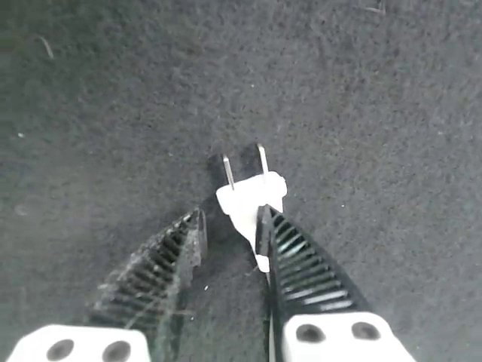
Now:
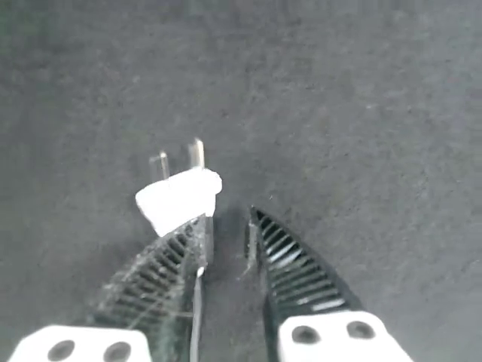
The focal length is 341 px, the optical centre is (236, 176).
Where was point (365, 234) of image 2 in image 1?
[415, 248]
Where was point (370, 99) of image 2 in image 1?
[442, 126]
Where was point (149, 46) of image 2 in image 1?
[270, 59]
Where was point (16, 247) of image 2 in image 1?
[109, 231]
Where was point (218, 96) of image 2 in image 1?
[318, 110]
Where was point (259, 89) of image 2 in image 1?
[354, 107]
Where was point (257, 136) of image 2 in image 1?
[343, 149]
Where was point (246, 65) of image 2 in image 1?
[347, 85]
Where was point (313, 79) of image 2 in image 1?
[400, 104]
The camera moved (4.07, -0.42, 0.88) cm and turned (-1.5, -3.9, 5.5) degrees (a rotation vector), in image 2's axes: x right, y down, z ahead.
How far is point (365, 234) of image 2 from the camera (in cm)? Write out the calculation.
In image 1: (415, 248)
Lens distortion: small
Without the rotation = (415, 248) rotated by (1.5, 3.9, -5.5) degrees = (451, 222)
Disparity in x = 451 - 365 = 86 px
Pixels from centre = 451 - 236 = 215 px
Depth = (focal length · move right - pixels from centre · move ahead) / disparity = (341 · 4.07 - 215 · 0.88) / 86 = (1387.87 - 189.2) / 86 = 1198.67 / 86 = 13.9 cm
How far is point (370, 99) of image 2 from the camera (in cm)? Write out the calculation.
In image 1: (442, 126)
Lens distortion: small
Without the rotation = (442, 126) rotated by (1.5, 3.9, -5.5) degrees = (470, 93)
Disparity in x = 470 - 370 = 100 px
Pixels from centre = 470 - 236 = 234 px
Depth = (focal length · move right - pixels from centre · move ahead) / disparity = (341 · 4.07 - 234 · 0.88) / 100 = (1387.87 - 205.92) / 100 = 1181.95 / 100 = 11.8 cm
